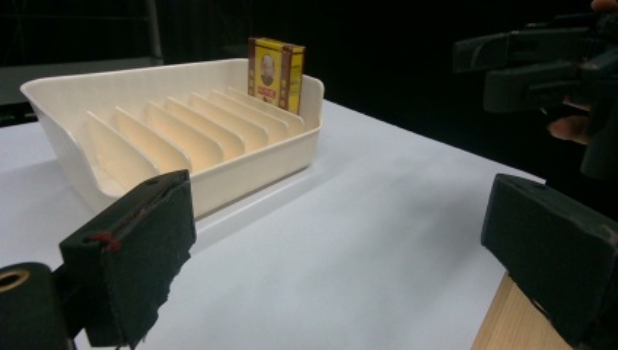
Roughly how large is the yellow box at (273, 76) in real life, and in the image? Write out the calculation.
Actual size: about 6.2 cm
Endpoints: (271, 102), (277, 41)
Apparent size = sqrt((277 - 271)^2 + (102 - 41)^2) = 61 px
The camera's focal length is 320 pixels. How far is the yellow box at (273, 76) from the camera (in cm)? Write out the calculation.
Depth = focal length * actual size / apparent size = 320 * 6.2 / 61 = 32.5 cm
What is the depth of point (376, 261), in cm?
25.0
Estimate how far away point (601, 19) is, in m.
0.209
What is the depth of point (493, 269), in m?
0.256
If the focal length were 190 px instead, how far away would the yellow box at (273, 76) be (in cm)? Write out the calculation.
Depth = focal length * actual size / apparent size = 190 * 6.2 / 61 = 19.3 cm
